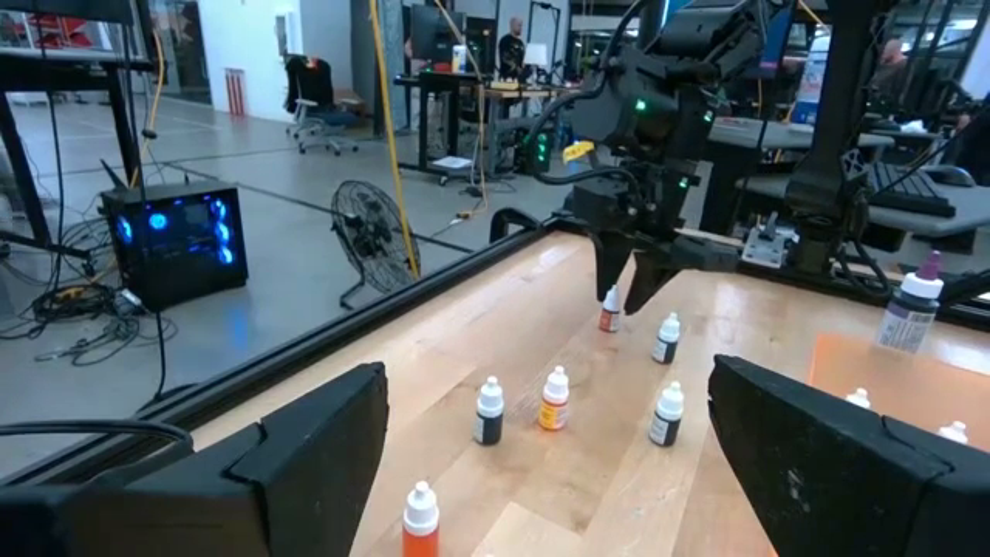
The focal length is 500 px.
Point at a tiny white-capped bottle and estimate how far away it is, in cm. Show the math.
Pixel: (669, 334)
Endpoints: (661, 363), (673, 313)
Size in pixels = √((673 − 661)² + (363 − 313)²) = 51 px
True size ≈ 4.8 cm
Distance = focal length × true size / size in pixels = 500 × 4.8 / 51 = 47.1 cm
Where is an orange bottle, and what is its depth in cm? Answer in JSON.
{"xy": [421, 517], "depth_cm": 25.2}
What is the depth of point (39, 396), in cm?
148.1
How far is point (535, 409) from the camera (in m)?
0.395
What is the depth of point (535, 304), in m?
0.563
